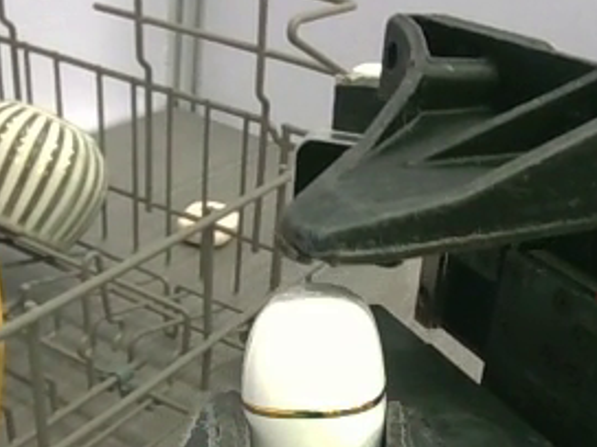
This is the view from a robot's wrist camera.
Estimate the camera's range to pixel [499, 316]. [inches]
Roughly 8.5 in from the viewpoint.

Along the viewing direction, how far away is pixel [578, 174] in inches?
Maybe 5.9 in.

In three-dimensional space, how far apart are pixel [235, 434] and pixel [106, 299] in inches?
approx 19.4 in

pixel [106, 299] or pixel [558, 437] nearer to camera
Pixel [558, 437], I think.

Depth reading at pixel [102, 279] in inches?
Somewhere near 13.3 in.

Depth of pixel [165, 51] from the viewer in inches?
Somewhere near 39.5 in.

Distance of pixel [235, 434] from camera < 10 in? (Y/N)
Y

